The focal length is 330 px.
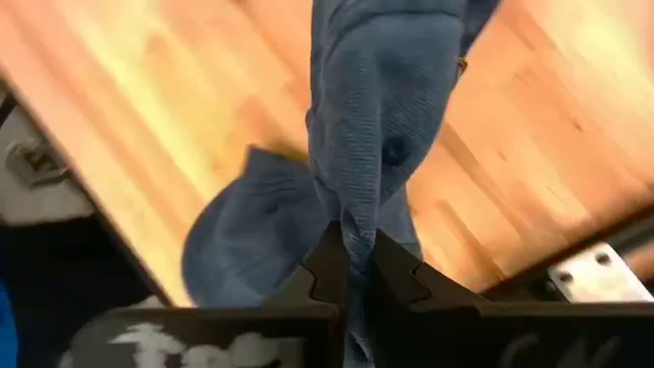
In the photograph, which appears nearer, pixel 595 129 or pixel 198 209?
pixel 595 129

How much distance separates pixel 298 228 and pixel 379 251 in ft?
0.86

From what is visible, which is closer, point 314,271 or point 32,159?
point 314,271

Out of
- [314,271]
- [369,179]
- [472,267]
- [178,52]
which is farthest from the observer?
[178,52]

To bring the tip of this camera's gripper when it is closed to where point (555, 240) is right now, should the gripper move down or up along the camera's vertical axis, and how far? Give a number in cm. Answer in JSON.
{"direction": "down", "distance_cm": 3.5}

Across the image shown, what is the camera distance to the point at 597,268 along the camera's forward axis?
0.27 m

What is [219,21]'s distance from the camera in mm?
351

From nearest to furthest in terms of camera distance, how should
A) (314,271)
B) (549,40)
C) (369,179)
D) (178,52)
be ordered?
1. (314,271)
2. (369,179)
3. (549,40)
4. (178,52)

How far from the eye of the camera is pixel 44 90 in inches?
17.38

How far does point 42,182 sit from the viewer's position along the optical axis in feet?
1.36

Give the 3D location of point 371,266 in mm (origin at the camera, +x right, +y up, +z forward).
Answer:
(11, -20, 79)

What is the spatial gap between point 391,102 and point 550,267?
0.836ft

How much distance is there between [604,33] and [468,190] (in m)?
0.16

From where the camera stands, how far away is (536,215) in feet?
0.97

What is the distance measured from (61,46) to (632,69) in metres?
0.60

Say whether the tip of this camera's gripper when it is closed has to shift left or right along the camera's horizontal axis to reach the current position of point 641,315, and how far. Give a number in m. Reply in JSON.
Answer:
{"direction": "right", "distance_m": 0.023}

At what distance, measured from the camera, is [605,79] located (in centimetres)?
26.3

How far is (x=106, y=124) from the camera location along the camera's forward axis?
421mm

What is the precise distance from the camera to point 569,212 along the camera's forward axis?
288 mm

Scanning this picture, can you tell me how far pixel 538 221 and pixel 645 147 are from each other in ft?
0.32

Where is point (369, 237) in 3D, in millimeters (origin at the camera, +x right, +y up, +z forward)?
(12, -15, 89)

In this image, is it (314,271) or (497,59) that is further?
(497,59)

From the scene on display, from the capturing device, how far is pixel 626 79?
0.851 ft

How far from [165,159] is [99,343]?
41.1cm

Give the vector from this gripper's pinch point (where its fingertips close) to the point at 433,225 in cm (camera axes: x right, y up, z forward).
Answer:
(9.6, -2.4, 21.6)

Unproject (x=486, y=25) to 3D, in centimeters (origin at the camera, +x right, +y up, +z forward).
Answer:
(13.8, 13.3, 28.1)

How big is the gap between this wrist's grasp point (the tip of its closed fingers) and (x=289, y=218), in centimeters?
23.1
